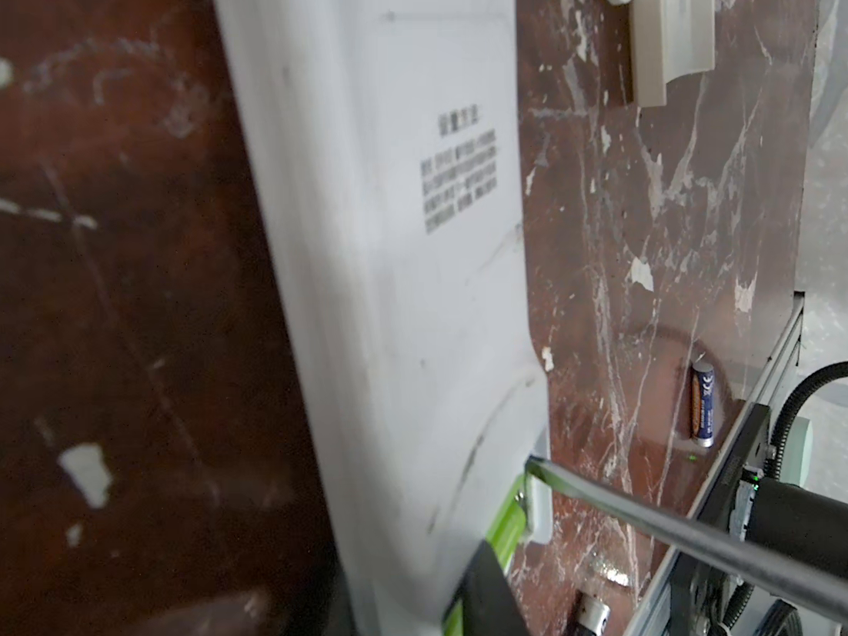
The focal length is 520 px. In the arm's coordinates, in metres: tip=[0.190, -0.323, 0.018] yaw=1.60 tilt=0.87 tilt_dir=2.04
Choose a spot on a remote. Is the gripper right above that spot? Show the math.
Remote: at (394, 135)
Spot straight below the gripper: (405, 574)
Gap right in the picture ~ -0.009 m
Gap up in the picture ~ 0.071 m
Picture right, in the arm's axes = (cos(yaw), sin(yaw)) = (cos(1.60), sin(1.60)) = (-0.029, 1.000)
Picture up, in the arm's axes = (-sin(yaw), cos(yaw)) = (-1.000, -0.029)
Move = gap right * picture right + gap up * picture up = -0.009 * (-0.029, 1.000) + 0.071 * (-1.000, -0.029) = (-0.071, -0.011) m
New position = tip + move = (0.190, -0.323) + (-0.071, -0.011) = (0.119, -0.334) m
Distance to move = sqrt((-0.071)**2 + (-0.011)**2) = 0.072 m
Lined up (within 0.02 m)? 0.072 >= 0.02, so no
